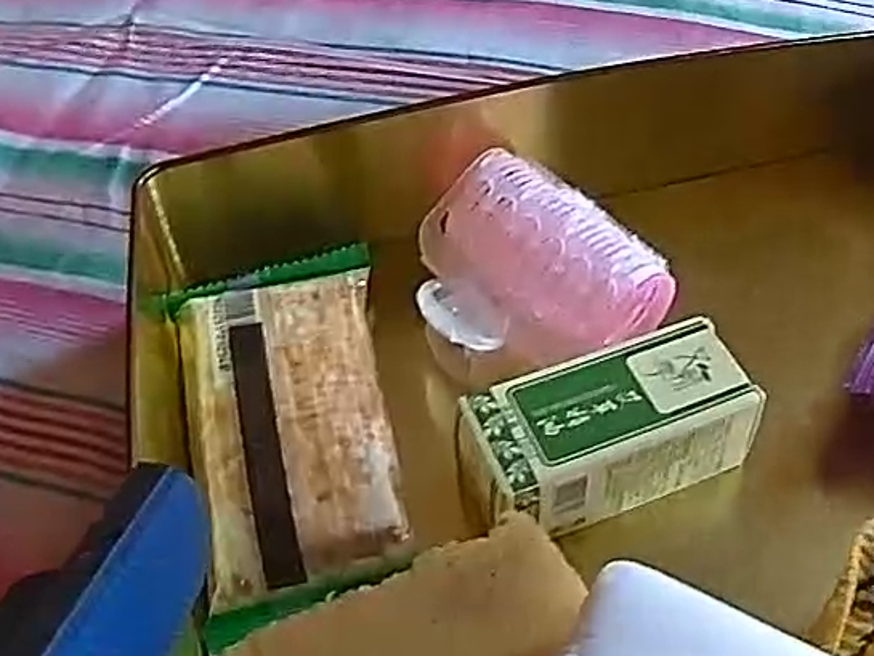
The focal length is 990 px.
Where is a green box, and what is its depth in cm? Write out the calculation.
Position in the image: (611, 429)
Edges: (472, 480), (756, 383)
Apparent size = √((756 − 472)² + (480 − 383)²) = 300 px
Actual size ≈ 7.5 cm
Depth = focal length × actual size ÷ apparent size = 990 × 7.5 ÷ 300 = 24.8 cm
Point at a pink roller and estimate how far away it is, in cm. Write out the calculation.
Position in the image: (547, 244)
Edges: (426, 284), (624, 227)
Apparent size = √((624 − 426)² + (284 − 227)²) = 206 px
Actual size ≈ 5.8 cm
Depth = focal length × actual size ÷ apparent size = 990 × 5.8 ÷ 206 = 27.9 cm
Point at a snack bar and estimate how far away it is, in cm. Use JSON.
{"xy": [299, 429], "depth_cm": 23.9}
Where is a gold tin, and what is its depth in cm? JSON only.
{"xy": [547, 108], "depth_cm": 29.8}
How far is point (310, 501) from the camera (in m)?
0.224
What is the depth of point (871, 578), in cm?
19.8
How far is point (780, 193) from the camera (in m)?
0.334
